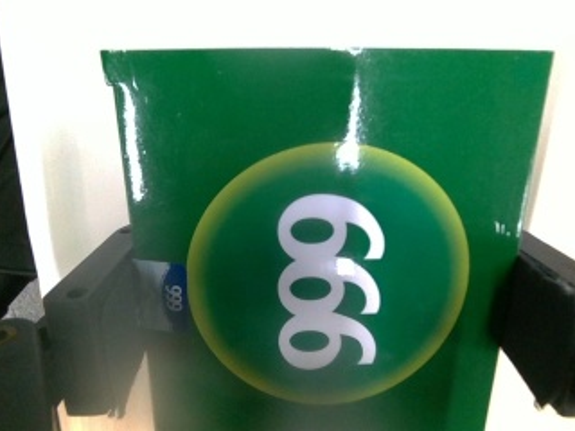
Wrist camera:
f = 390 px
Q1. Using depth, how far is the point at (566,223) from the yellow-ringed circle located at (324,279), in inches? Round it.
A1. 10 inches

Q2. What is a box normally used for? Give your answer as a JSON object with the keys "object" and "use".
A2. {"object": "box", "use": "holding and protecting the things packed inside it"}

Q3. From where this photo was taken, how far away is the point at (221,83), in inches? Round it.
A3. 3 inches

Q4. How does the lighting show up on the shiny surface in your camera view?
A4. As bright, glaring reflections

Q5. Quick one: depth of the yellow-ringed circle located at (324,279), in inches? Round it.
A5. 3 inches

Q6. From where this photo was taken, how far away is the point at (536,413), in inches? Round it.
A6. 12 inches

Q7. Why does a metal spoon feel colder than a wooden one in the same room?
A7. Metal conducts heat away from your hand faster than wood does.

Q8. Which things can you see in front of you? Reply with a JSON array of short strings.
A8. ["green box", "black gripper fingers", "white surface"]

